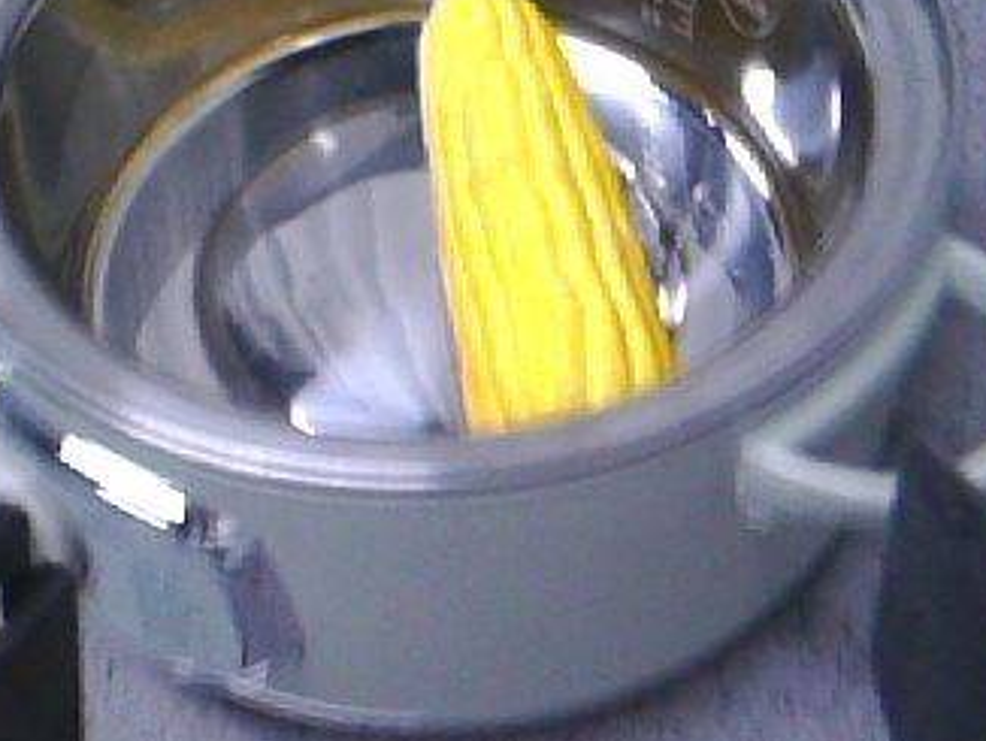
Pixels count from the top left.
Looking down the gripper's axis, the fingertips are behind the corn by twenty-one centimetres.
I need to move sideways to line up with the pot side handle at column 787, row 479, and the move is six centimetres right.
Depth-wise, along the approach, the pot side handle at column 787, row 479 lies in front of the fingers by fifteen centimetres.
